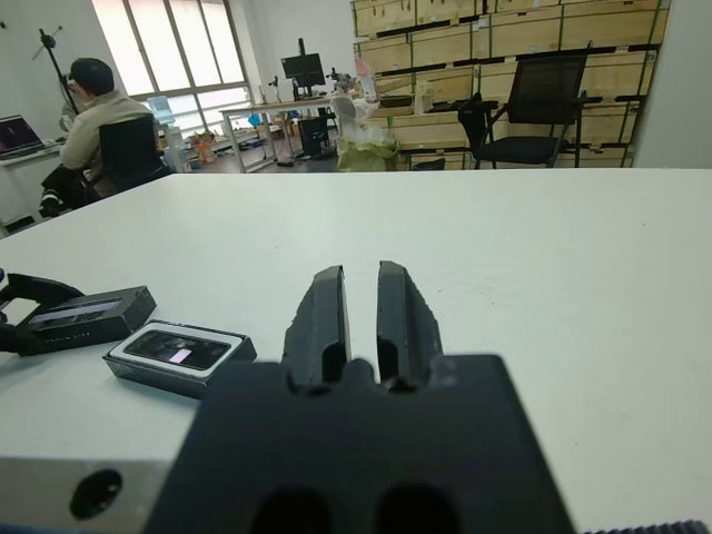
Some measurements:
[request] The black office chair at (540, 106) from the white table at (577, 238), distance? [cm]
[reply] Approx. 216.1 cm
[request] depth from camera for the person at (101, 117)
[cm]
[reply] Approx. 172.3 cm
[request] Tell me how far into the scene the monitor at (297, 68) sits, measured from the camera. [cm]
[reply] Approx. 355.9 cm
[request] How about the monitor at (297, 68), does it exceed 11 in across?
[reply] Yes
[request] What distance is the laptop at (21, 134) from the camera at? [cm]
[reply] Approx. 213.5 cm
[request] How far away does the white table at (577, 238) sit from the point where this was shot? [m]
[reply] Approx. 0.383 m
